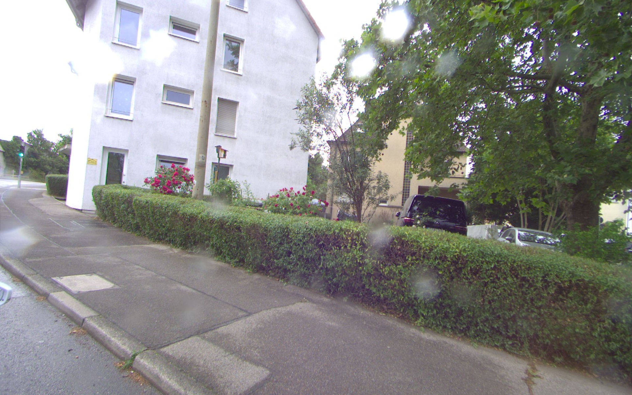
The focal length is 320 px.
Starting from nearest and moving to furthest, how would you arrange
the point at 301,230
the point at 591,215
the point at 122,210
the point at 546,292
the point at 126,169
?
1. the point at 546,292
2. the point at 301,230
3. the point at 591,215
4. the point at 122,210
5. the point at 126,169

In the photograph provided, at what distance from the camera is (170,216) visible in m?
7.13

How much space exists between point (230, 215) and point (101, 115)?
9.64 m

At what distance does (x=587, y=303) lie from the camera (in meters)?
3.20

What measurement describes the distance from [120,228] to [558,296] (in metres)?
10.1

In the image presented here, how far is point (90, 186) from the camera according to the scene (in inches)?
478

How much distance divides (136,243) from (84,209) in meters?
6.53

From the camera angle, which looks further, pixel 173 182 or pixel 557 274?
pixel 173 182

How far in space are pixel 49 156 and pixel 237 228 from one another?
81249 mm

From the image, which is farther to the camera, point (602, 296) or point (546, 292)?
point (546, 292)

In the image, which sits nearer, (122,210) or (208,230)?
(208,230)

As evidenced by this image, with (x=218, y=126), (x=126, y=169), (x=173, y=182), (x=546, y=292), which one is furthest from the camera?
(x=218, y=126)

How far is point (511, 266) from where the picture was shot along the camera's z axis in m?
3.32

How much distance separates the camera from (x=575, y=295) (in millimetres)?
3063

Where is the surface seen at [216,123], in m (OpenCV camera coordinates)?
(-4.38, -3.47, 14.13)

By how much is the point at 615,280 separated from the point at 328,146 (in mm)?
5018

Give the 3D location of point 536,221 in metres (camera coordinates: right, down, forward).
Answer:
(13.98, 0.94, 20.78)

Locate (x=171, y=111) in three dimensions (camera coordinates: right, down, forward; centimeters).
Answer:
(-592, -370, 1320)

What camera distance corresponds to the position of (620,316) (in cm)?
293

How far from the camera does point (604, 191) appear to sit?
5.93 meters

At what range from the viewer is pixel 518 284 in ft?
11.0

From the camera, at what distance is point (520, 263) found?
10.8ft

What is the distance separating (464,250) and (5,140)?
2947 inches
